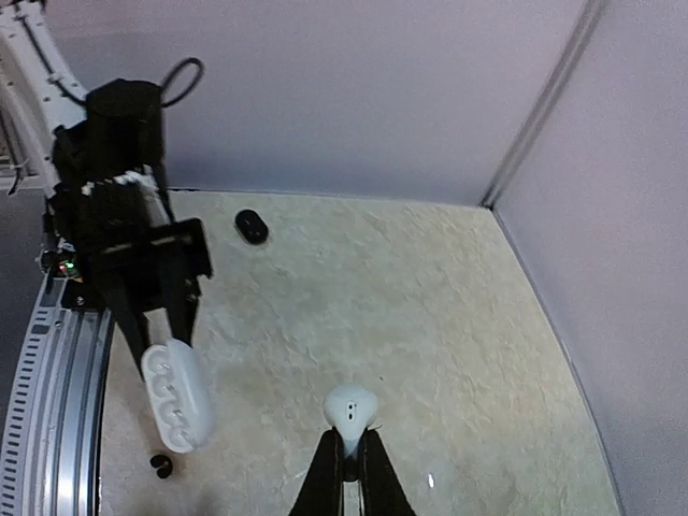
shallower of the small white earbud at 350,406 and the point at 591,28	small white earbud at 350,406
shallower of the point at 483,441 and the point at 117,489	point at 117,489
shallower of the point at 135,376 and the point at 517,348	point at 135,376
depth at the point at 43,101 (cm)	24.7
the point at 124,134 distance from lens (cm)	22.5
